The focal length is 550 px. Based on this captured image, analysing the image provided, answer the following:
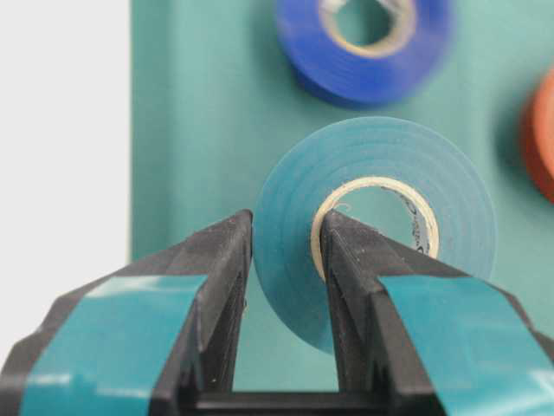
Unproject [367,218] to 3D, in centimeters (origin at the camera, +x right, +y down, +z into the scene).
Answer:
(4.4, 0.6, 24.1)

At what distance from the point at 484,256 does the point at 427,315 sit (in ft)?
0.25

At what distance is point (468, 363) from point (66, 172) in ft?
0.67

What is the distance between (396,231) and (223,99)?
96mm

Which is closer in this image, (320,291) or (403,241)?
(320,291)

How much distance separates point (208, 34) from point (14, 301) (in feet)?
0.47

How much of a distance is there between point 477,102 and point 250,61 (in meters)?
0.10

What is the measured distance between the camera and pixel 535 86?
0.814 feet

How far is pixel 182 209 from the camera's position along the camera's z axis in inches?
9.40

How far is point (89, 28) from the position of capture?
0.24 metres

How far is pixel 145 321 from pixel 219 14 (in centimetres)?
19.8

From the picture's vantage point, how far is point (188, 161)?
241 millimetres

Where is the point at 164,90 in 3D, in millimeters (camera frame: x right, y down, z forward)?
(-46, -50, 244)

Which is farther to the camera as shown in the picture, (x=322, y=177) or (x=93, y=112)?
(x=93, y=112)

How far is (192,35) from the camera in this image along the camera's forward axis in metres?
0.25

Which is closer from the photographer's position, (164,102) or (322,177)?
(322,177)

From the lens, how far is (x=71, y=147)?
23.6 cm

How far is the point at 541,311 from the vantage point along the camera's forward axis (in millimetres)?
238

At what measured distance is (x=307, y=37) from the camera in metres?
0.23

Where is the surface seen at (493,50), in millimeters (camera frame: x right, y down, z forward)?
(103, -70, 249)

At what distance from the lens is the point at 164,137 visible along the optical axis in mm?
242
